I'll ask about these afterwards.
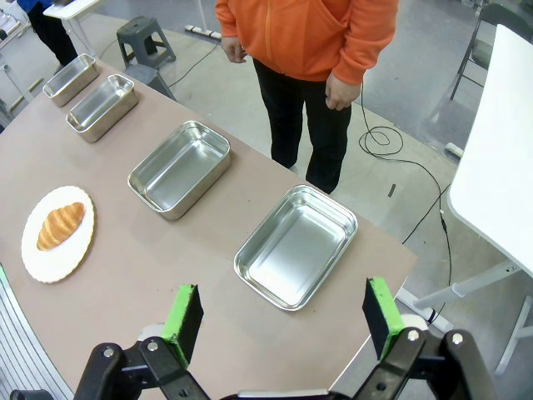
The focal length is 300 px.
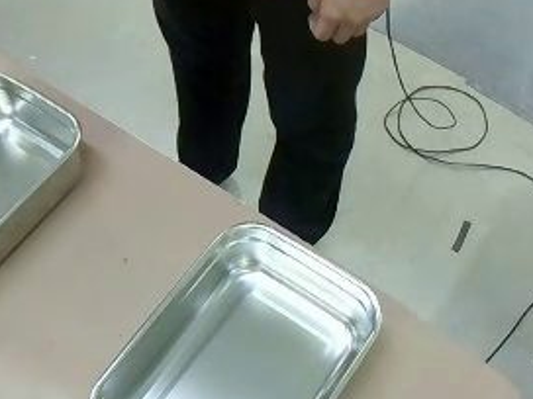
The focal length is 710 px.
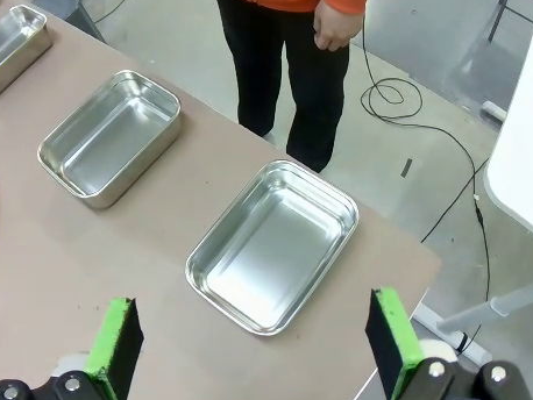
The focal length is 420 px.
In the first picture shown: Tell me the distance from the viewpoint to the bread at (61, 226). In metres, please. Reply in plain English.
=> It's 0.511 m away.
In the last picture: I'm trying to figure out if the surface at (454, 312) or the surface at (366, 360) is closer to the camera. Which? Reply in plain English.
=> The surface at (366, 360) is the nearer one.
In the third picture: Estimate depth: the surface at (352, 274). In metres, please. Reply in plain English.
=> About 0.490 m from the camera.
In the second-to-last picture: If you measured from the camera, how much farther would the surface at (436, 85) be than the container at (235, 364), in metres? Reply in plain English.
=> 1.353 m farther.
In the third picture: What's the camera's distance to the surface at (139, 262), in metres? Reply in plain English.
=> 0.494 m from the camera.
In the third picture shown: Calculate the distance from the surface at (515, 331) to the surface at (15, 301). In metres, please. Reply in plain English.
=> Best guess: 1.509 m.
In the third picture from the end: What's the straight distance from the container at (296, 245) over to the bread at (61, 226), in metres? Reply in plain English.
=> About 0.467 m apart.
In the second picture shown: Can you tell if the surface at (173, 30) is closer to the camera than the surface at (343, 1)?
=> No.
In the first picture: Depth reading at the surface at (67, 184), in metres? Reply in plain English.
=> Depth: 0.599 m.
